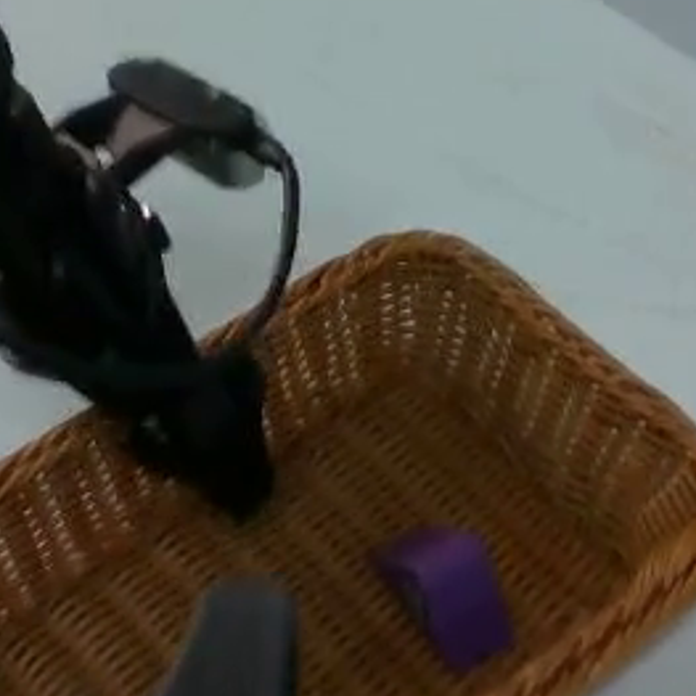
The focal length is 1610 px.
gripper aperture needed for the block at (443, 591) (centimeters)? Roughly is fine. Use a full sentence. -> The physical width of the block at (443, 591) comes out to 3 centimeters.
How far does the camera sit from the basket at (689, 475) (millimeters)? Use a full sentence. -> Seen from the camera, the basket at (689, 475) lies at a depth of 611 millimeters.
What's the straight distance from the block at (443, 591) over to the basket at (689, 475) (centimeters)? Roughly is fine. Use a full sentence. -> A straight line from the block at (443, 591) to the basket at (689, 475) would be 10 centimeters long.
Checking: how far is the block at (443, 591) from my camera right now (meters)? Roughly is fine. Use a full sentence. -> The distance from the camera to the block at (443, 591) is 0.60 meters.
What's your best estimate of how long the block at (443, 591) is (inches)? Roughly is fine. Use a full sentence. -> Measured end to end, the block at (443, 591) is approximately 2 inches.
